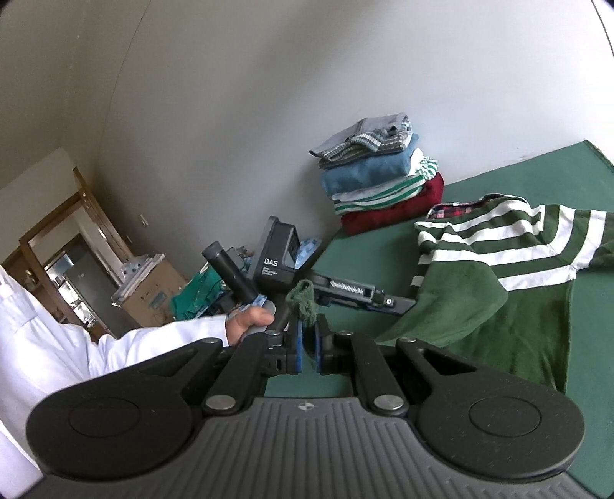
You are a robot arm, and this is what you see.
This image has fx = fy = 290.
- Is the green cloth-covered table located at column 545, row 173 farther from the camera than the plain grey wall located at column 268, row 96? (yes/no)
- no
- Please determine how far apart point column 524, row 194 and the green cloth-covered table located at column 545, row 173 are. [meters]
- Looks like 0.091 m.
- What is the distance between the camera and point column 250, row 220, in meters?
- Its depth is about 1.153 m.
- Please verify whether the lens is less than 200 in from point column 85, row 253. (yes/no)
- yes
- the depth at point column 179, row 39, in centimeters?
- 72.0 cm.
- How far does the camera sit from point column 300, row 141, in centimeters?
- 81.9 cm from the camera.
